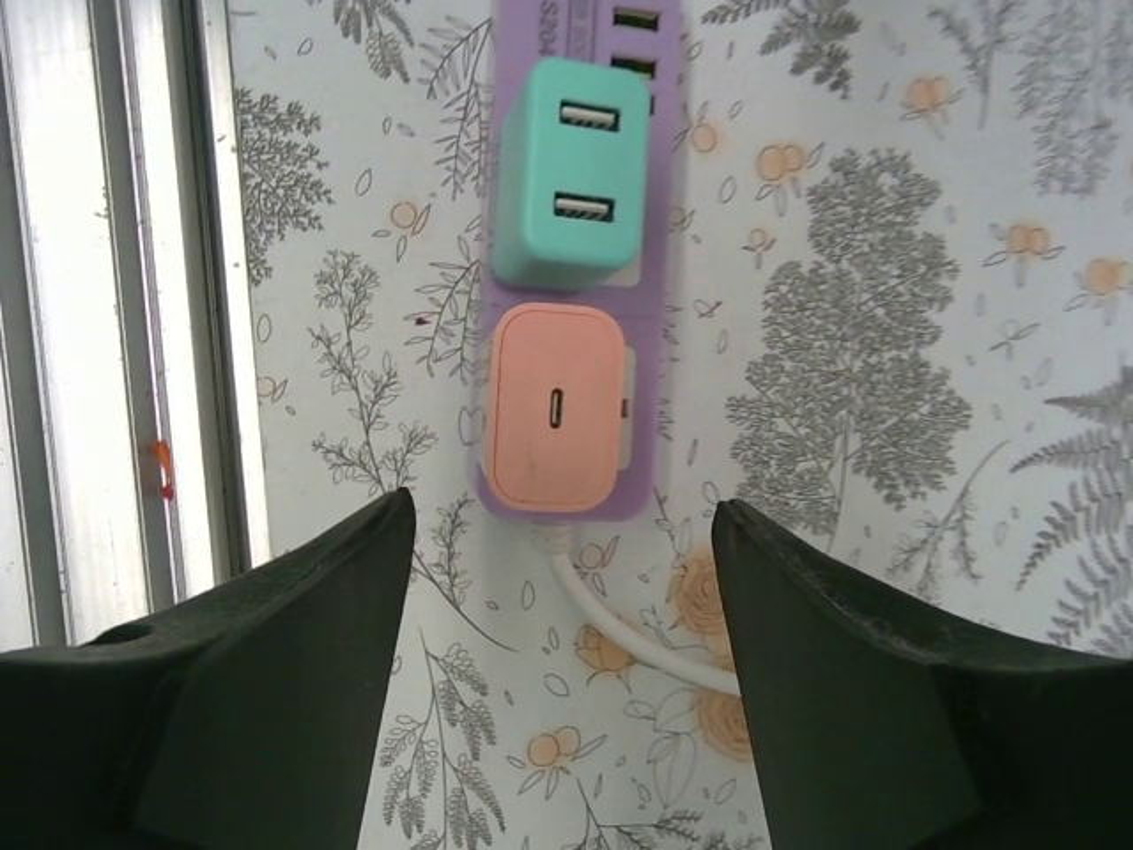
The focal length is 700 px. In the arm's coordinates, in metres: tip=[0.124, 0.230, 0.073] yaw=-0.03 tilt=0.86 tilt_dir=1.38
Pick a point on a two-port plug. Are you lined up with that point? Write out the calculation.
Two-port plug: pixel (567, 169)
Spot straight below the gripper: (561, 511)
Offset right in the image ≈ -0.001 m
Offset up in the image ≈ 0.069 m
Image right, in the arm's axes = (cos(yaw), sin(yaw)) = (cos(-0.03), sin(-0.03)) = (1.000, -0.030)
Image up, in the arm's axes = (-sin(yaw), cos(yaw)) = (0.030, 1.000)
Move = offset right × image right + offset up × image up = -0.001 × (1.000, -0.030) + 0.069 × (0.030, 1.000) = (0.001, 0.069) m
New position = tip + move = (0.124, 0.230) + (0.001, 0.069) = (0.125, 0.299) m
Length of the move = √(0.001² + 0.069²) = 0.069 m
Lined up (within 0.02 m)? 0.069 ≥ 0.02, so no
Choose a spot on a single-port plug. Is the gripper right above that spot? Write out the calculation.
Single-port plug: pixel (553, 404)
Spot straight below the gripper: (561, 511)
Offset right in the image ≈ -0.003 m
Offset up in the image ≈ 0.023 m
Image right, in the arm's axes = (cos(yaw), sin(yaw)) = (cos(-0.03), sin(-0.03)) = (1.000, -0.030)
Image up, in the arm's axes = (-sin(yaw), cos(yaw)) = (0.030, 1.000)
Move = offset right × image right + offset up × image up = -0.003 × (1.000, -0.030) + 0.023 × (0.030, 1.000) = (-0.002, 0.023) m
New position = tip + move = (0.124, 0.230) + (-0.002, 0.023) = (0.122, 0.253) m
Length of the move = √((-0.002)² + 0.023²) = 0.023 m
Lined up (within 0.02 m)? 0.023 ≥ 0.02, so no
